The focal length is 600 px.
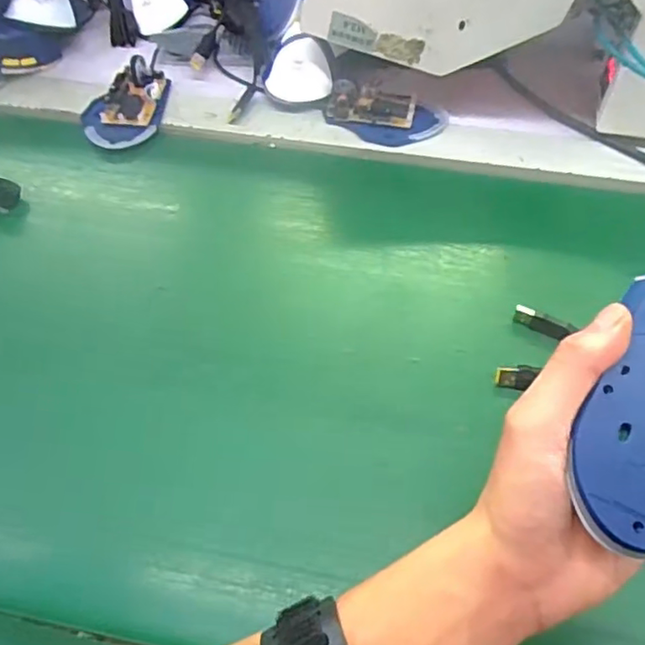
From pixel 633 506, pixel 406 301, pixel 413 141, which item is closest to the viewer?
pixel 633 506

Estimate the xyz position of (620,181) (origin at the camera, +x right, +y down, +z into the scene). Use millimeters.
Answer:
(254, -120, 507)

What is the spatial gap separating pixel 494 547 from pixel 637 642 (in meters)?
0.142

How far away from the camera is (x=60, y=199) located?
0.515 meters

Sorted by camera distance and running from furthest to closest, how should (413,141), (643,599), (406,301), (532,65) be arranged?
1. (532,65)
2. (413,141)
3. (406,301)
4. (643,599)

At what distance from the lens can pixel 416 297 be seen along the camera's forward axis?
0.447 metres

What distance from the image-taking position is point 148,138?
56.3 cm

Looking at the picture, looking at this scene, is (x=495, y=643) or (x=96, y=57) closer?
(x=495, y=643)

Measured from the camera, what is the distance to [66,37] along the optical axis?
653 mm

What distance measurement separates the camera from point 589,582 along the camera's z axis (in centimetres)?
25.4

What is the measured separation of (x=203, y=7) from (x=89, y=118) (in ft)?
0.740

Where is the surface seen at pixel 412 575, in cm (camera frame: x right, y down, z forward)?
(3.9, 10.9, 25.7)

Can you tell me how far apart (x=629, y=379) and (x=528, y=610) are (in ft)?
0.342

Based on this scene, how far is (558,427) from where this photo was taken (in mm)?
240

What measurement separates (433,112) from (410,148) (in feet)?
0.179

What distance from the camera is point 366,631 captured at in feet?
0.809

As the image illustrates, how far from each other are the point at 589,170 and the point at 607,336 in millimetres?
330

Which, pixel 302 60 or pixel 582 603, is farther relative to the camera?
pixel 302 60

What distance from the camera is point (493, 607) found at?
24.4 centimetres

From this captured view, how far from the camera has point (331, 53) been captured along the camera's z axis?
1.891 feet

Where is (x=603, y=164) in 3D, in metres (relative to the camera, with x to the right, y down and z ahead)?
(0.246, -0.139, 0.521)

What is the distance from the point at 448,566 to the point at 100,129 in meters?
0.498

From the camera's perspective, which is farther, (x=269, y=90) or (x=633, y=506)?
(x=269, y=90)
